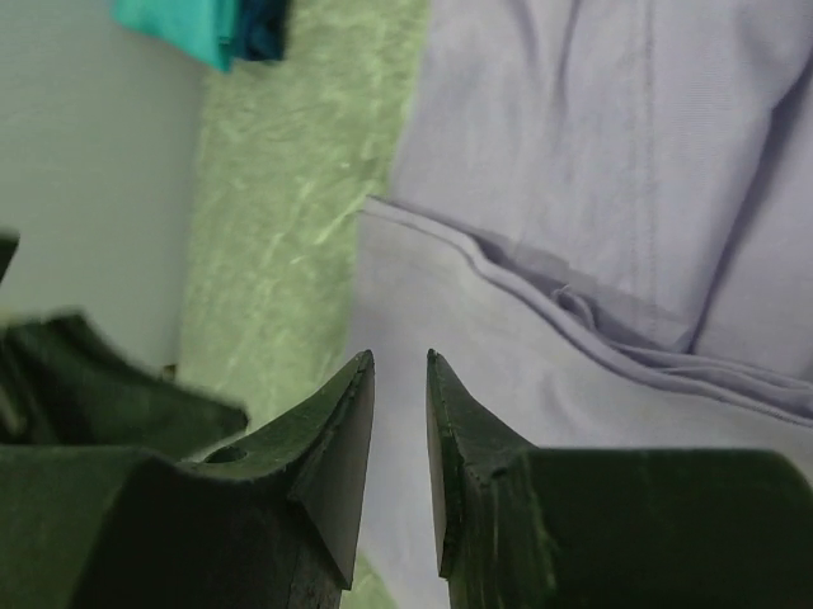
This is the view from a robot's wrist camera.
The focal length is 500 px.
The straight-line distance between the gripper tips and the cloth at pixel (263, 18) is 36.4 cm.
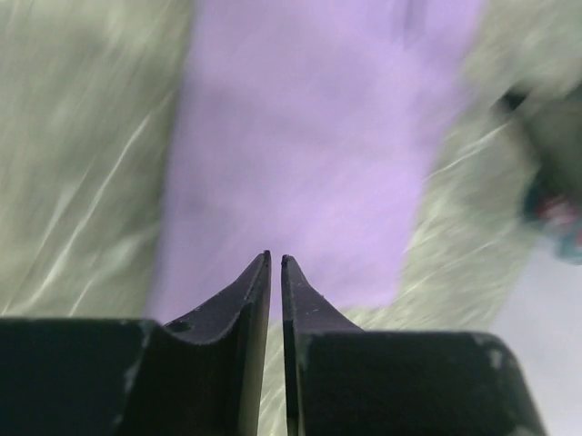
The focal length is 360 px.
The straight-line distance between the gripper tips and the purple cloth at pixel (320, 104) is 13.4 cm.
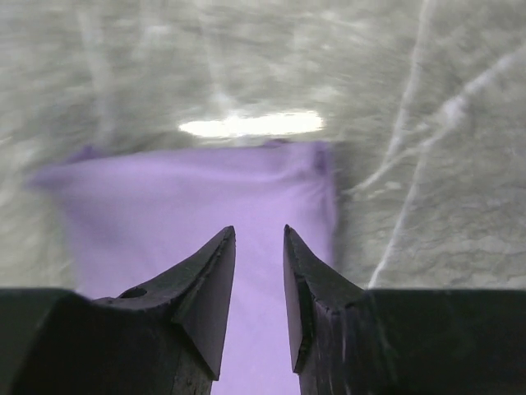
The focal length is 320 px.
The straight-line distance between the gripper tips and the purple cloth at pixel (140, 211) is 16.8 cm.
